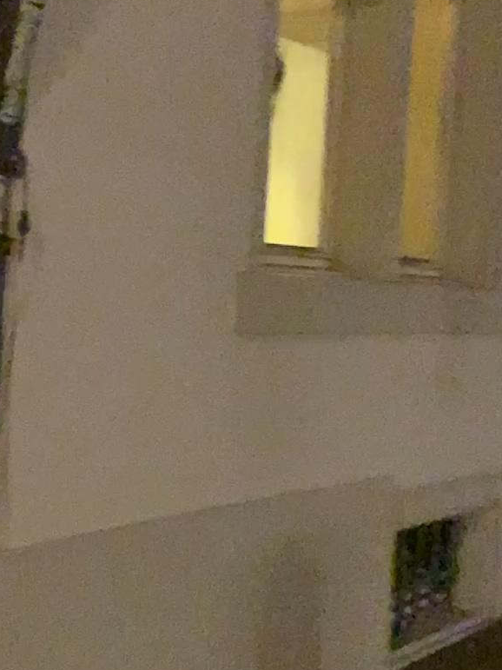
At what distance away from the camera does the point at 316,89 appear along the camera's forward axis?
15.5 ft

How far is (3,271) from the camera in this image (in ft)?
9.77

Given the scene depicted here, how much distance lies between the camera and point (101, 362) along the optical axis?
10.8 feet

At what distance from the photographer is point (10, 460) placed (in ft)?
9.94

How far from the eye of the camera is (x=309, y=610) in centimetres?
428

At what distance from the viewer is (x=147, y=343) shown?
343 centimetres

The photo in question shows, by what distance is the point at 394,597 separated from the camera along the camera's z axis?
4847mm

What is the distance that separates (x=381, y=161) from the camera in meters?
4.61

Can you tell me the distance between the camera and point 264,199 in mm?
4708

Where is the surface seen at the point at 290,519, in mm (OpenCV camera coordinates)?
(116, 545, 4131)
